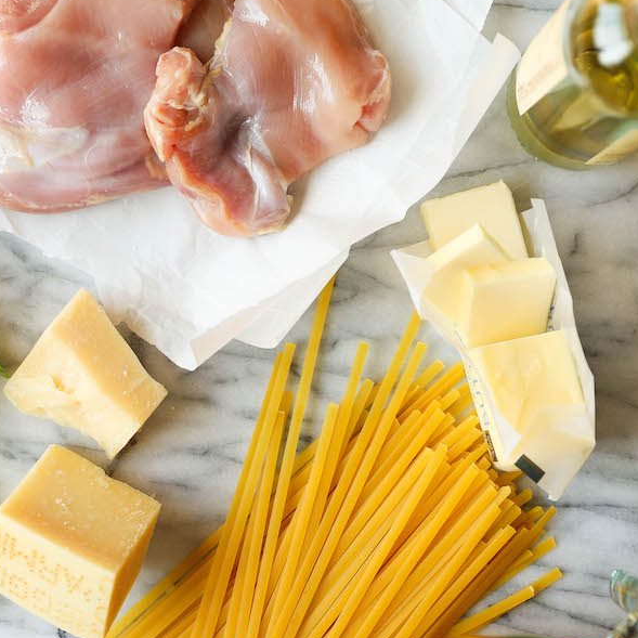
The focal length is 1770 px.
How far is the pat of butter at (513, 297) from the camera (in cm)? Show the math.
Edges: (459, 302), (552, 302)
Real size ~ 3.9 cm
Apparent size = 552 - 459 = 93 px
Depth = focal length * real size / apparent size = 1770 * 3.9 / 93 = 74.2 cm
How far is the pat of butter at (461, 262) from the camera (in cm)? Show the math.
Edges: (488, 234), (426, 307)
Real size ~ 4.0 cm
Apparent size = sqrt((488 - 426)**2 + (307 - 234)**2) = 96 px
Depth = focal length * real size / apparent size = 1770 * 4.0 / 96 = 73.8 cm
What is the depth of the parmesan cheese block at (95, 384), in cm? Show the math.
Edges: (38, 339), (142, 426)
Real size ~ 5.8 cm
Apparent size = sqrt((142 - 38)**2 + (426 - 339)**2) = 136 px
Depth = focal length * real size / apparent size = 1770 * 5.8 / 136 = 75.5 cm
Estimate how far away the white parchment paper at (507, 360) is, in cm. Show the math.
Edges: (458, 192), (549, 500)
Real size ~ 13.5 cm
Apparent size = sqrt((549 - 458)**2 + (500 - 192)**2) = 321 px
Depth = focal length * real size / apparent size = 1770 * 13.5 / 321 = 74.4 cm
